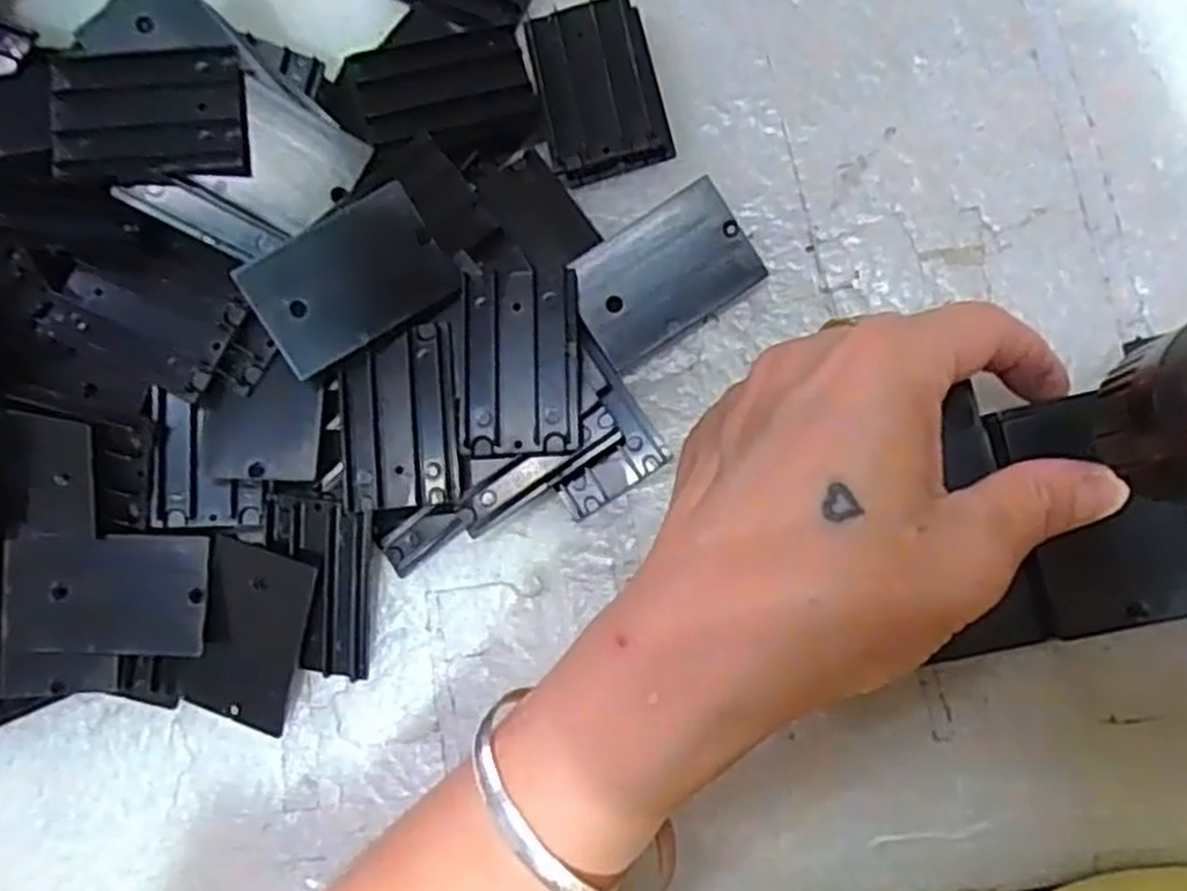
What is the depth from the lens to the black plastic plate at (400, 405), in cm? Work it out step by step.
Opposite edges: (408, 328), (417, 508)
True size parallel to the image plane ≈ 5.4 cm
Size in pixels = √((417 - 408)² + (508 - 328)²) = 180 px
Focal length ≈ 870 px
Distance from the camera = focal length · true size / size in pixels = 870 · 5.4 / 180 = 26.1 cm
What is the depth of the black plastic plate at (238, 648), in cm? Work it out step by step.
Opposite edges: (269, 550), (225, 717)
True size parallel to the image plane ≈ 5.3 cm
Size in pixels = √((269 - 225)² + (717 - 550)²) = 173 px
Distance from the camera = focal length · true size / size in pixels = 870 · 5.3 / 173 = 26.7 cm
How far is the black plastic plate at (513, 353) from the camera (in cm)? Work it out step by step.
Opposite edges: (518, 271), (518, 456)
True size parallel to the image plane ≈ 5.6 cm
Size in pixels = 456 - 271 = 185 px
Distance from the camera = focal length · true size / size in pixels = 870 · 5.6 / 185 = 26.3 cm
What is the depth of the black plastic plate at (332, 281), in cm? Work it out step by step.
Opposite edges: (264, 327), (427, 233)
True size parallel to the image plane ≈ 5.5 cm
Size in pixels = √((427 - 264)² + (327 - 233)²) = 188 px
Distance from the camera = focal length · true size / size in pixels = 870 · 5.5 / 188 = 25.5 cm
